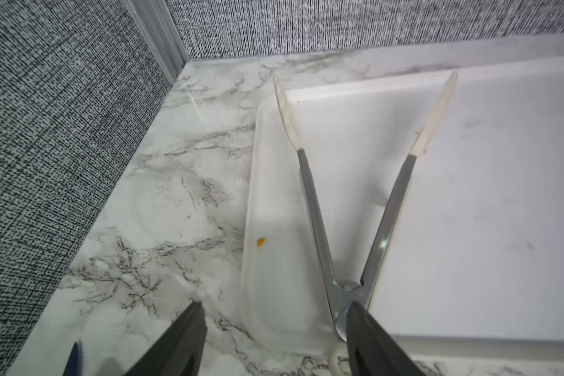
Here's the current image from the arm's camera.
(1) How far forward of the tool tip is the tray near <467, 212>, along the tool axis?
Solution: Projected onto the approach axis, the distance from the fingertips to the tray near <467, 212> comes to 8.8 centimetres.
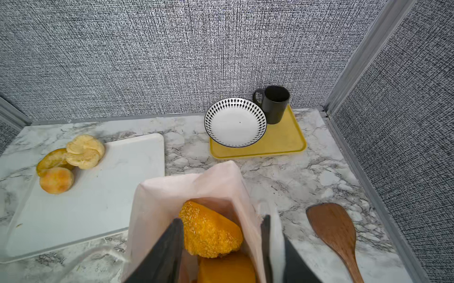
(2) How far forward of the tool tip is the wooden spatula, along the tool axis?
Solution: Projected onto the approach axis, the distance from the fingertips to the wooden spatula comes to 18.7 centimetres.
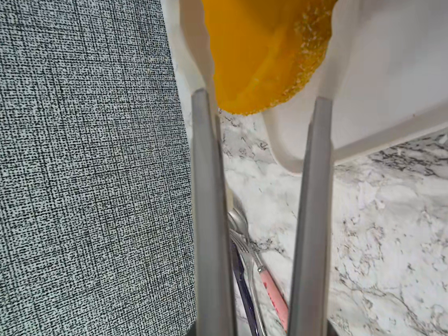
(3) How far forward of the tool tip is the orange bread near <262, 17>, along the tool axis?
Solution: Projected onto the approach axis, the distance from the fingertips to the orange bread near <262, 17> comes to 9.5 centimetres.
